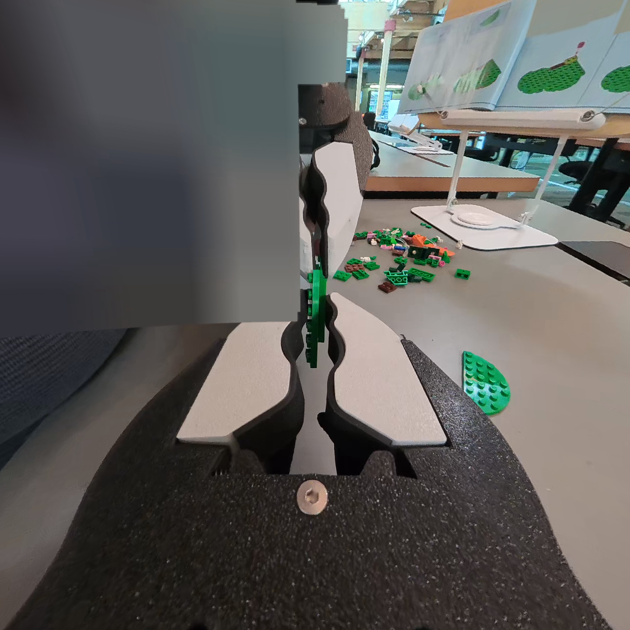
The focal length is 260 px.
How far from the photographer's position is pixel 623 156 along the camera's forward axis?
4.754 ft

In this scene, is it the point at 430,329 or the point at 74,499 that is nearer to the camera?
the point at 74,499

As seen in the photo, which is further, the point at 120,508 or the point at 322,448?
the point at 322,448

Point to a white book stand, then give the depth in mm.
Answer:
(484, 225), 474 mm

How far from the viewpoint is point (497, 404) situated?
7.45 inches

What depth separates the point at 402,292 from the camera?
314mm

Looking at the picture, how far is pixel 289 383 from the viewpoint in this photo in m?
0.077

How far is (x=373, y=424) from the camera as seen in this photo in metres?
0.066

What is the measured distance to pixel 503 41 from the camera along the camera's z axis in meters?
0.376

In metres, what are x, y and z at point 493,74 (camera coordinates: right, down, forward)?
(0.263, -0.354, 0.388)

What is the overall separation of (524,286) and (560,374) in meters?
0.149

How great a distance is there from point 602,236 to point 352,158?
554mm

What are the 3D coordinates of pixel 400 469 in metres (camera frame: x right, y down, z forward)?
(0.020, 0.036, 0.061)

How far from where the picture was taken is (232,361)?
8.4cm

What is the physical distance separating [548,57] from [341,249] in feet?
1.555

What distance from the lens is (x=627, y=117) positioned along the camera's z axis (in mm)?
315

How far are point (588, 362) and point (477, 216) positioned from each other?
36.5 centimetres
